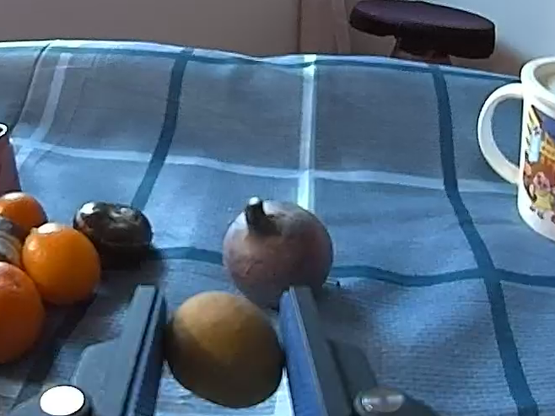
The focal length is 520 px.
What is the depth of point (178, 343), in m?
0.109
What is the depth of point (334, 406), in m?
0.077
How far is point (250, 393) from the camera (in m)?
0.106
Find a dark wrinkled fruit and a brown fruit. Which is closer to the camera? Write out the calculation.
Dark wrinkled fruit: at (120, 233), depth: about 25.5 cm
Brown fruit: at (223, 351), depth: about 10.5 cm
Comparison: 10.5 < 25.5
Closer to the camera: brown fruit
